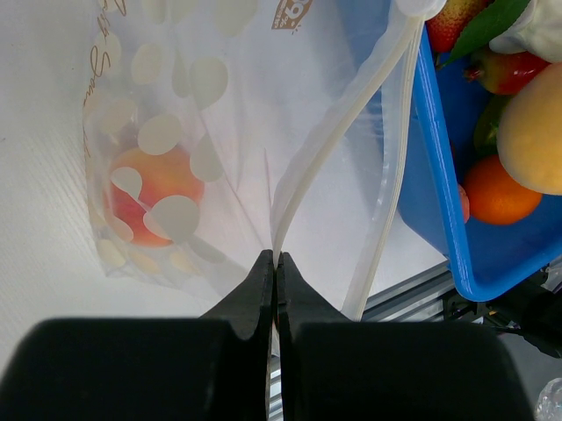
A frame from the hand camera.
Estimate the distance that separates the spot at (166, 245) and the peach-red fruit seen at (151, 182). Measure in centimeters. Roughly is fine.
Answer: Roughly 6 centimeters
